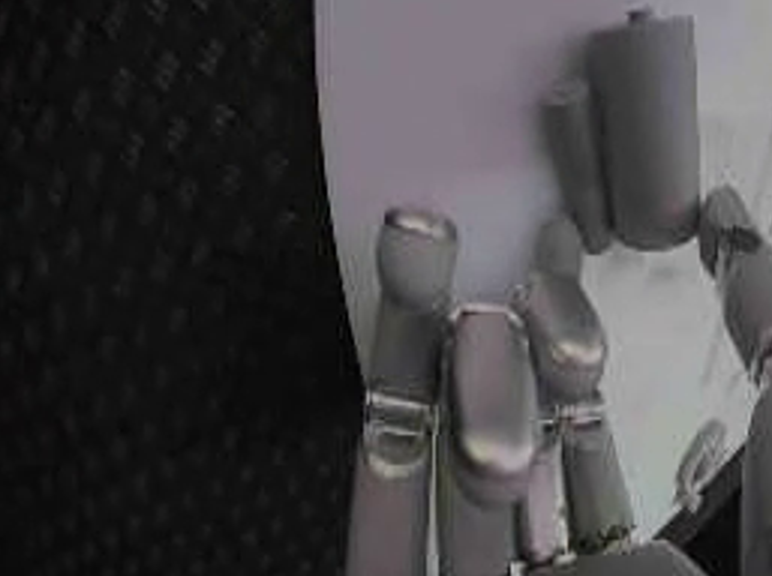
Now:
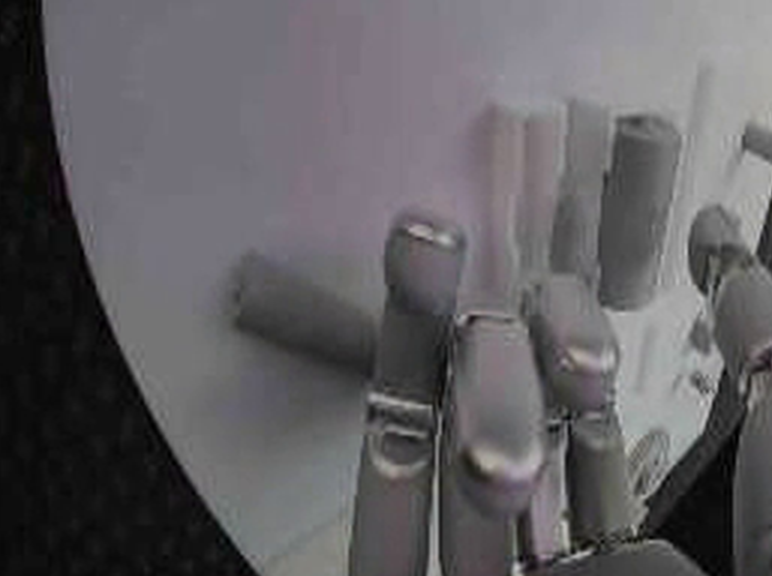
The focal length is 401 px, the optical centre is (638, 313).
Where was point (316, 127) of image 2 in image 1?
[511, 90]
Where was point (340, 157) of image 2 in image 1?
[525, 118]
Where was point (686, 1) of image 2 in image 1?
[765, 35]
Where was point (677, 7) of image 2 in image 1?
[759, 40]
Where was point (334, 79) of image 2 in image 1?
[529, 56]
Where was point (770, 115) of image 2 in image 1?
out of view
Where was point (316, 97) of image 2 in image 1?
[515, 66]
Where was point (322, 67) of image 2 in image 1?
[522, 44]
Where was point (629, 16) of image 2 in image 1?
[726, 44]
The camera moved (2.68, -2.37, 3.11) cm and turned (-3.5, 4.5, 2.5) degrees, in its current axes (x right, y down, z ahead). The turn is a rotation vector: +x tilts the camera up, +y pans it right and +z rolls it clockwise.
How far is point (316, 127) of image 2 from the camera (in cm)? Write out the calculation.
Match in image 1: (511, 90)
Lens distortion: too large to triangulate
Depth ≈ 7.3 cm
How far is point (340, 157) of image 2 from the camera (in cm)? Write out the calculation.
Match in image 1: (525, 118)
Lens distortion: too large to triangulate
Depth ≈ 8.1 cm
